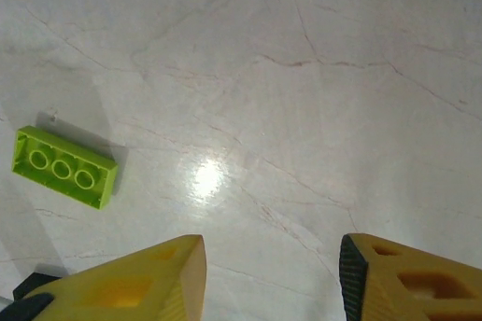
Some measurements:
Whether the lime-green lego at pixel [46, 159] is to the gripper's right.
no
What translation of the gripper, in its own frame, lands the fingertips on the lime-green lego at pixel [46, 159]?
left: 13.9 centimetres, down: 5.1 centimetres, forward: 12.2 centimetres
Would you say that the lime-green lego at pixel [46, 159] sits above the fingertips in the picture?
yes
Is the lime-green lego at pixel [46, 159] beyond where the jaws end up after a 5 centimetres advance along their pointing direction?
yes
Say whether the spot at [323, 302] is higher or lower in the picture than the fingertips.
lower
